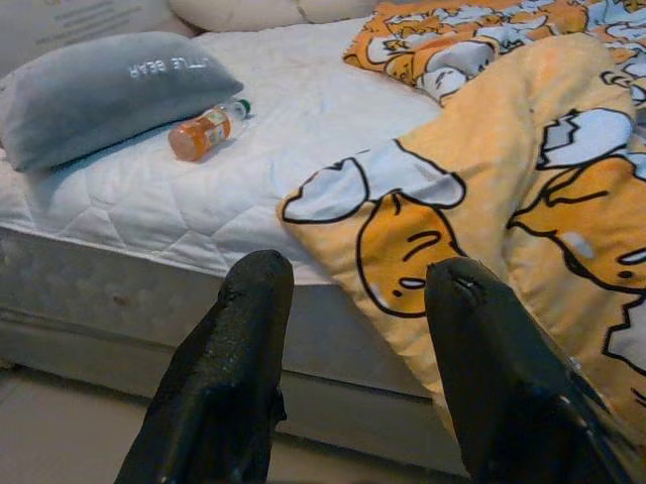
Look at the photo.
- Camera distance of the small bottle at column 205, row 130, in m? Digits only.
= 0.614
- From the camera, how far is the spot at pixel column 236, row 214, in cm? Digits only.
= 53.6
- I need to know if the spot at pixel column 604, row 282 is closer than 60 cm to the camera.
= yes
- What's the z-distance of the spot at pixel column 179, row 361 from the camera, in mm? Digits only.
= 64
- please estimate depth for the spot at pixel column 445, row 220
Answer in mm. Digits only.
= 429
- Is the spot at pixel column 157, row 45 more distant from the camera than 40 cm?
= yes
